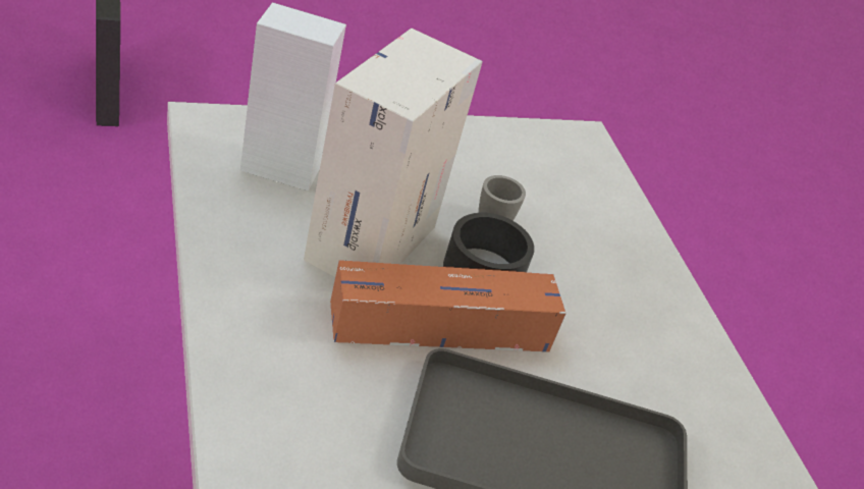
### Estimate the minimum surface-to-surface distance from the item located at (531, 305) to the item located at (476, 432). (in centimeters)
1.9

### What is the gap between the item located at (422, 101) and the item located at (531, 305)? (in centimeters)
1.0

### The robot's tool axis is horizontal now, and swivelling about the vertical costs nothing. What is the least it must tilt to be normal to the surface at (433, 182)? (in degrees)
0

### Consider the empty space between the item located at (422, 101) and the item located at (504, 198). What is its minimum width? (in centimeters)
4.8

